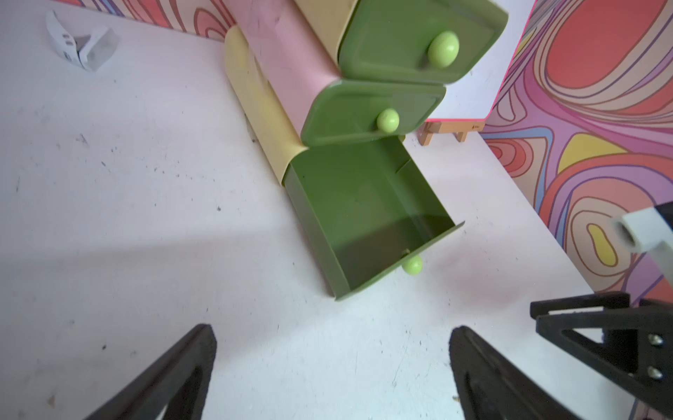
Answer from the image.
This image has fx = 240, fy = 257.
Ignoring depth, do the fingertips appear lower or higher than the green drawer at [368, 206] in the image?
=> Lower.
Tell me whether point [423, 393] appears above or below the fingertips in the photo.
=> Below.
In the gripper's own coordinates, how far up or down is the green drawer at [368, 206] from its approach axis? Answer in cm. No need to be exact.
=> 6 cm down.
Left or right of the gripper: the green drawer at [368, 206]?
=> Right.
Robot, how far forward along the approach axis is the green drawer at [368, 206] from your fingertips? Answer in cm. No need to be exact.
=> About 24 cm.
